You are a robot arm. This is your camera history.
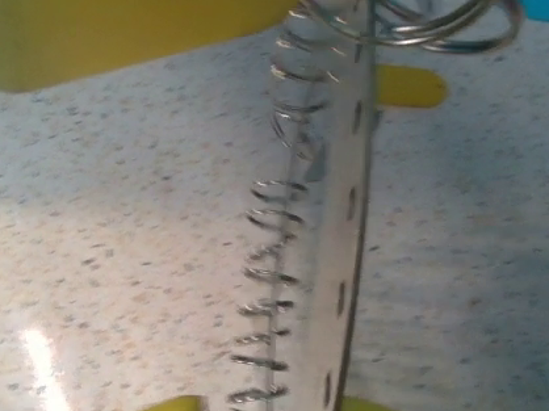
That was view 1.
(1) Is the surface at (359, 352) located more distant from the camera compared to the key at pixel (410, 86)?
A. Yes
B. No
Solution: B. No
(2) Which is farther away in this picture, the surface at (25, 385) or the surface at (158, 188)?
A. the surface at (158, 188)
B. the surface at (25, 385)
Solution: A. the surface at (158, 188)
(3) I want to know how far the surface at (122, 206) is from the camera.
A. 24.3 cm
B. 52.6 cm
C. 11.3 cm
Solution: A. 24.3 cm
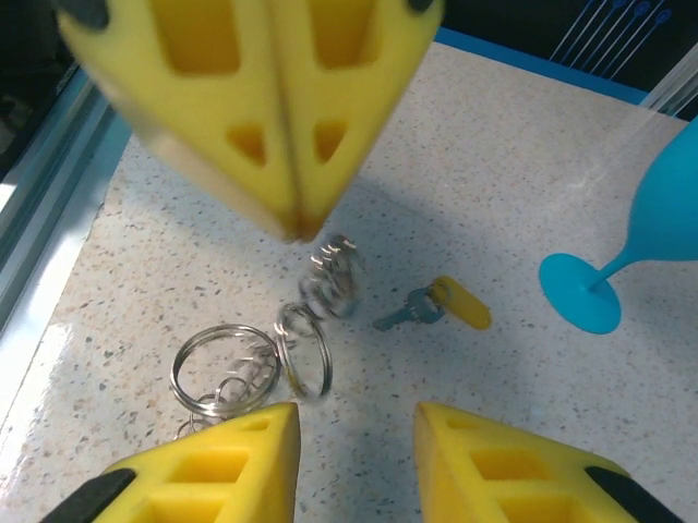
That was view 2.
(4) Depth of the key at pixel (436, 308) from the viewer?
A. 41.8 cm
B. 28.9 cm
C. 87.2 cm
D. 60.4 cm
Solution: B. 28.9 cm
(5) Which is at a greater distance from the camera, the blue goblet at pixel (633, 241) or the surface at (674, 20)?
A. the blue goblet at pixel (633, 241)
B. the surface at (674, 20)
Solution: B. the surface at (674, 20)
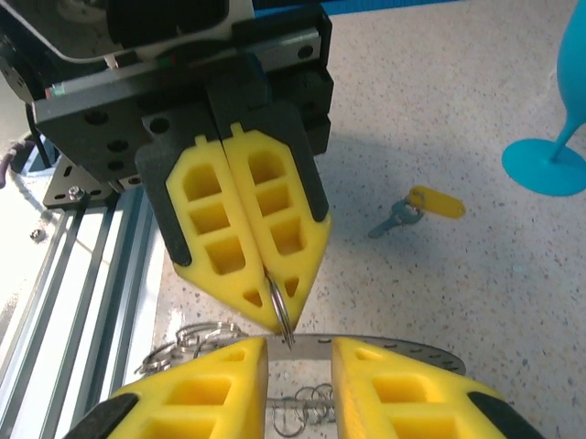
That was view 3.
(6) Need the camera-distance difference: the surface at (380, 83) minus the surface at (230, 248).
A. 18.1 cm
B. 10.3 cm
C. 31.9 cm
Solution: C. 31.9 cm
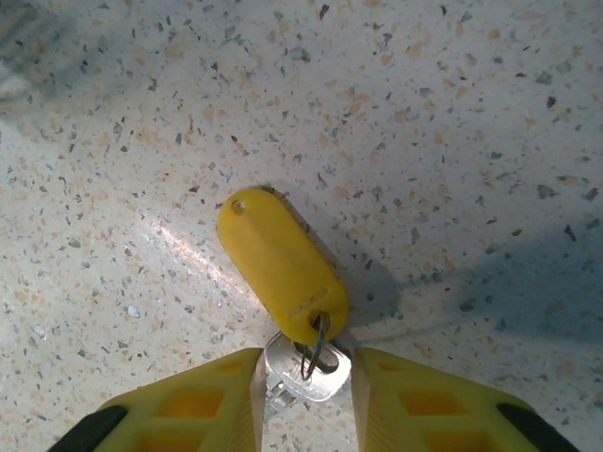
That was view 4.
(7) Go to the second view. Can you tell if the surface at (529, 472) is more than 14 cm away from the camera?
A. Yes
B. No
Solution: B. No
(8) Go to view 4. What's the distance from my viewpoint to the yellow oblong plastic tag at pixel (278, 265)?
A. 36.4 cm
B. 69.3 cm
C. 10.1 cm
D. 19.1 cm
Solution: C. 10.1 cm
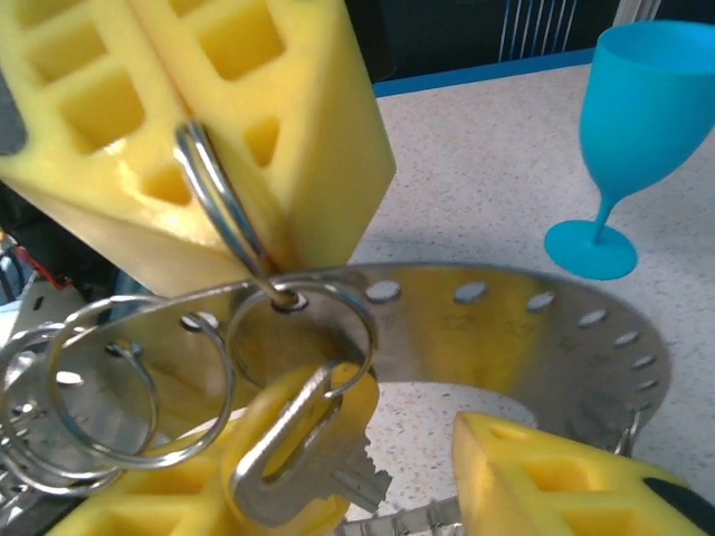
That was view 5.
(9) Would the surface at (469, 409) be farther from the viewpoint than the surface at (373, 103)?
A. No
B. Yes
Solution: B. Yes
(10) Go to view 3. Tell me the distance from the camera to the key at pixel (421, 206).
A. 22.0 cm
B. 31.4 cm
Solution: B. 31.4 cm
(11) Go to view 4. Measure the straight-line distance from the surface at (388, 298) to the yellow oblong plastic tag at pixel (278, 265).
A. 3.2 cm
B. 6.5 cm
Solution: A. 3.2 cm
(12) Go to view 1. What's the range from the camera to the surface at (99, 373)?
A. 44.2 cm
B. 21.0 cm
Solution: B. 21.0 cm
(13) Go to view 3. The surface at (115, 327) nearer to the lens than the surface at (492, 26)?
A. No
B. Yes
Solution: B. Yes
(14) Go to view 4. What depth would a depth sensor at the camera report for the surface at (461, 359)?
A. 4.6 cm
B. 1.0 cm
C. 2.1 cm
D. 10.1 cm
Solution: D. 10.1 cm
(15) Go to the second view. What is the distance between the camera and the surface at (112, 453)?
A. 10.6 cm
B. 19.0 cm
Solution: B. 19.0 cm
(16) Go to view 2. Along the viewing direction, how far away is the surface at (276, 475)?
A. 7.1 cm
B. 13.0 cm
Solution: A. 7.1 cm
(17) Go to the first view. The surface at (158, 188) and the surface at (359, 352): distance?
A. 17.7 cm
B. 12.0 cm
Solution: B. 12.0 cm
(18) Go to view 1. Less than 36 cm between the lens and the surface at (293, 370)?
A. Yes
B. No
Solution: A. Yes
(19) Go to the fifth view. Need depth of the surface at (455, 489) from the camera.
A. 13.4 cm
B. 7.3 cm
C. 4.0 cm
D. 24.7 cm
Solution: D. 24.7 cm
